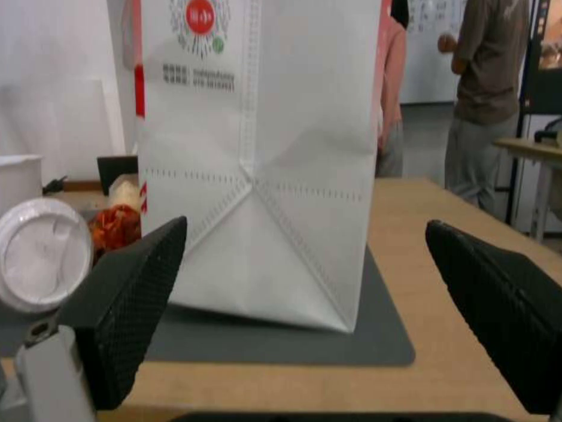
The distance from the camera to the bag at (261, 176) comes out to 22.9 cm.
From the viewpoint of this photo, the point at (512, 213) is 252.2 cm away.
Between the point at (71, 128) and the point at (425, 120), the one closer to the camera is the point at (71, 128).
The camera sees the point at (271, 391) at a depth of 19.1 cm.
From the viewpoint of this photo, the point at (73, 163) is 82.9 cm away.
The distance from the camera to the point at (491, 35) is 146.6 cm.
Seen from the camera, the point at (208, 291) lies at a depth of 24.7 cm.
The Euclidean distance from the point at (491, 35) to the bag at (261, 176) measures 176.8 cm.
